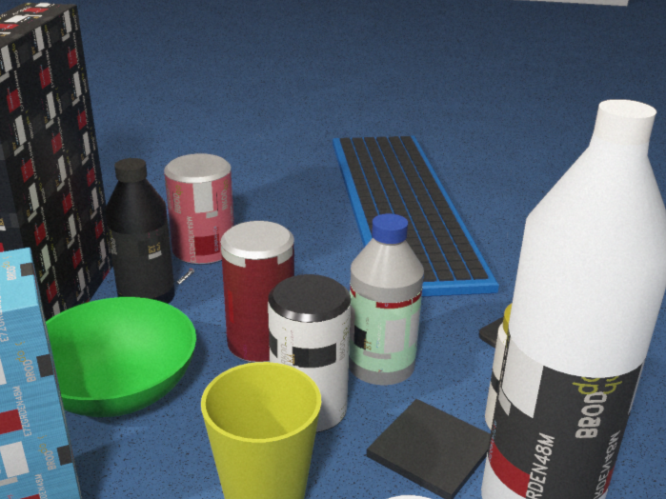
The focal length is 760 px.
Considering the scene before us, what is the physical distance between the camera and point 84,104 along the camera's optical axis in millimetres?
759

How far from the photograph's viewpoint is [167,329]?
71.6 cm

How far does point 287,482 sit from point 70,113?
418 millimetres

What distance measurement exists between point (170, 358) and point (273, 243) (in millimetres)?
148

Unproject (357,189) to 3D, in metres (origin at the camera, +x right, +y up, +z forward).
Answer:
(0.033, 0.081, 1.019)

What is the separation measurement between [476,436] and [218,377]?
22.7 centimetres

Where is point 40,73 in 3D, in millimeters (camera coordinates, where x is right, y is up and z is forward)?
(-256, 154, 662)

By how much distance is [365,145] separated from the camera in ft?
3.808

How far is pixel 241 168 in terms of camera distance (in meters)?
1.113

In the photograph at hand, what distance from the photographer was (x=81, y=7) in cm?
199.2

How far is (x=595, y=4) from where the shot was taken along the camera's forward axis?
210.4cm

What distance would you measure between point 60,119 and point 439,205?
1.581 ft

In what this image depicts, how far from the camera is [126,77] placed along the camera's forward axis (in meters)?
1.478

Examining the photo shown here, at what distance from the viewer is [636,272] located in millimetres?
433

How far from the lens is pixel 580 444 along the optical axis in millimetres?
497

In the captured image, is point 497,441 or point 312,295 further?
point 312,295

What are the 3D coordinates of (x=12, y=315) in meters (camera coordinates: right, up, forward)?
(-0.186, -0.039, 0.439)

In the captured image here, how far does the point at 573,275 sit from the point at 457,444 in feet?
0.765

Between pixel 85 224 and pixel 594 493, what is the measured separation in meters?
0.539
